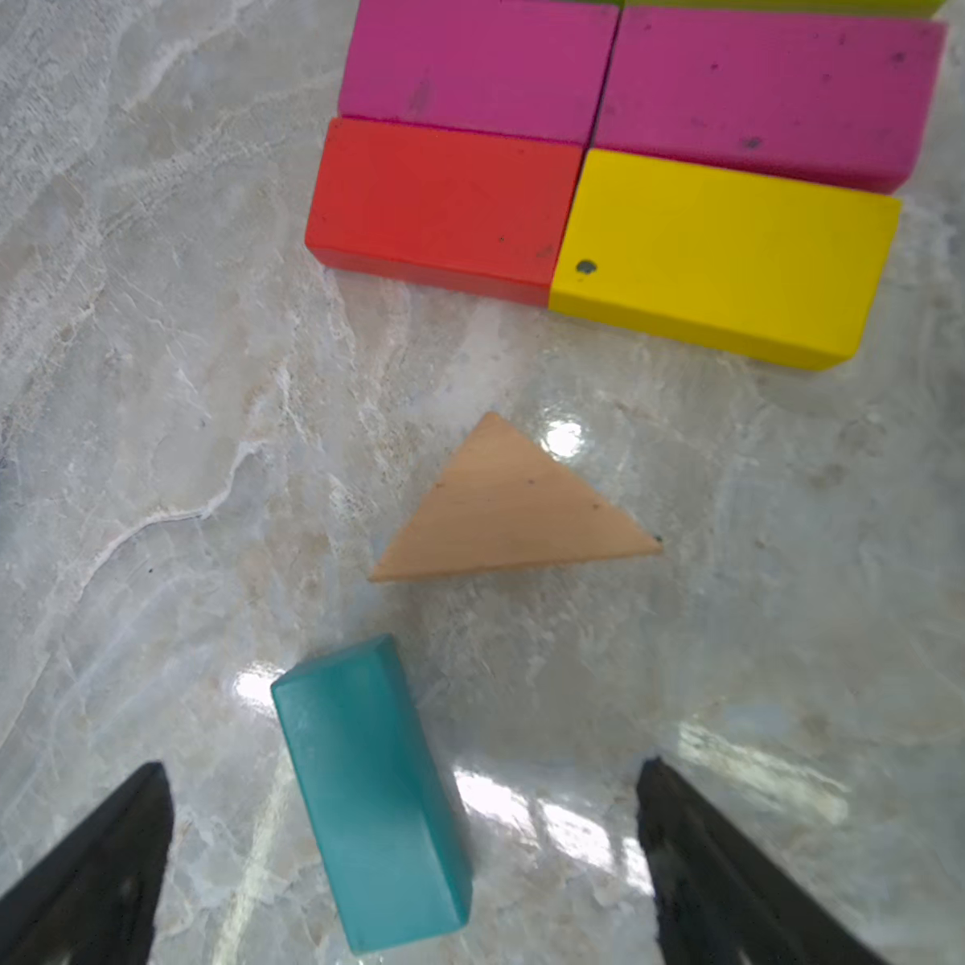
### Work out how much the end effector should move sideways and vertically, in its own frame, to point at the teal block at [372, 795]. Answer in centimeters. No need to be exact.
Move the gripper 1 cm left and 3 cm down.

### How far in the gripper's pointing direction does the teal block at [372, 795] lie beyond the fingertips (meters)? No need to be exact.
The teal block at [372, 795]: 0.02 m.

